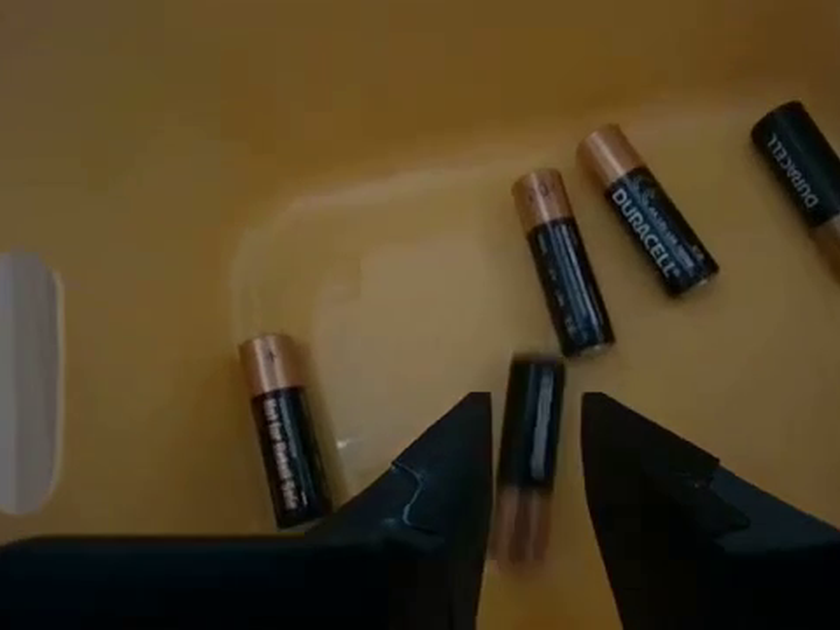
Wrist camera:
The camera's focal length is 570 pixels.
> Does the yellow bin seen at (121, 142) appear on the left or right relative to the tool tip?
left
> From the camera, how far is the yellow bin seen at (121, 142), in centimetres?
11.9
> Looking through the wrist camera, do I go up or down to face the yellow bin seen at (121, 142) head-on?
up
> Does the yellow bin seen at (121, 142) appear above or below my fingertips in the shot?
above
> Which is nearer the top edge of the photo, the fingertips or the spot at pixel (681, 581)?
the fingertips
